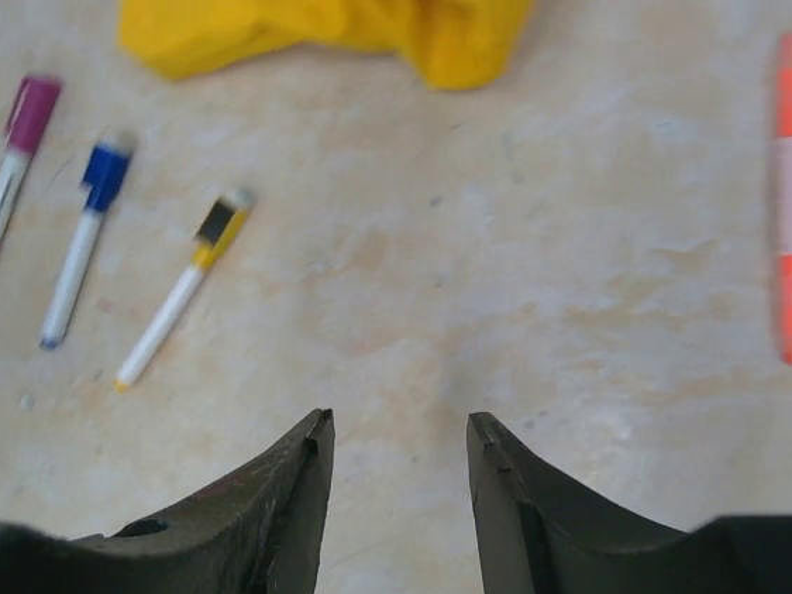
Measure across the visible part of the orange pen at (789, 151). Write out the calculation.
Physical size: about 13.8 cm
Opposite edges: (789, 34), (789, 361)
Size in pixels = 361 - 34 = 327 px
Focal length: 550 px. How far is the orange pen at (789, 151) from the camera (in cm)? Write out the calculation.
Distance from the camera = focal length * physical size / size in pixels = 550 * 13.8 / 327 = 23.2 cm
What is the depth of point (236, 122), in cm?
26.6
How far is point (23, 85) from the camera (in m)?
0.270
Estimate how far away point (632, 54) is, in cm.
24.0
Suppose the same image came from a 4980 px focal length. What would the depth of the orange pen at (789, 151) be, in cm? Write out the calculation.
Distance from the camera = focal length * physical size / size in pixels = 4980 * 13.8 / 327 = 210.2 cm
